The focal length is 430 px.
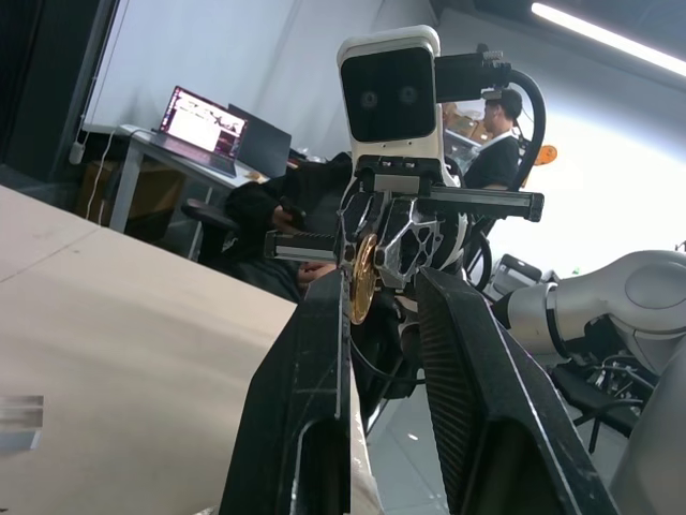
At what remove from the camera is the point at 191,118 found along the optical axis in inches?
63.64

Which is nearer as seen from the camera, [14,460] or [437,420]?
[437,420]

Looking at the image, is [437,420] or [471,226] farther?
[471,226]

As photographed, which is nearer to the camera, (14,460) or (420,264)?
(420,264)

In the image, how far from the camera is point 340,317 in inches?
3.03

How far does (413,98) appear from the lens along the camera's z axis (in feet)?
0.600

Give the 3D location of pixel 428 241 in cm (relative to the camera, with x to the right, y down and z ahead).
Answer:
(3.4, -0.7, 16.9)

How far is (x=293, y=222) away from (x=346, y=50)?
857 millimetres

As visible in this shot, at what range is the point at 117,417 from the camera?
30.8cm

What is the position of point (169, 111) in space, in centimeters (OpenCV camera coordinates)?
(-65.9, -56.6, 159.4)

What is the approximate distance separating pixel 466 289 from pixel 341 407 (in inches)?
1.35

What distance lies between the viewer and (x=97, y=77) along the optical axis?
4.525 ft

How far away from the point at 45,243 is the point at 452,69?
0.504 m

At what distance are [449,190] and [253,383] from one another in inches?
5.15

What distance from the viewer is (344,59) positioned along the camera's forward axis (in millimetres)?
178

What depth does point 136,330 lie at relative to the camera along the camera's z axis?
417 mm

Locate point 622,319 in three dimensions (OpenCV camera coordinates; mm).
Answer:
(205, 44, 308)

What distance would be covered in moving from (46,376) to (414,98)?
32.5 cm

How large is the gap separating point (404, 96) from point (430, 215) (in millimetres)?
54

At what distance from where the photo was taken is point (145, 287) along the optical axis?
0.503 meters

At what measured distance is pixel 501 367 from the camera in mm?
63

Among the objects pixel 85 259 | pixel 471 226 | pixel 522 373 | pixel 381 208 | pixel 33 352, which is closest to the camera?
pixel 522 373

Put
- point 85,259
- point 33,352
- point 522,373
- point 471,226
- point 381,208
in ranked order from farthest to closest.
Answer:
point 85,259 > point 33,352 > point 471,226 > point 381,208 > point 522,373
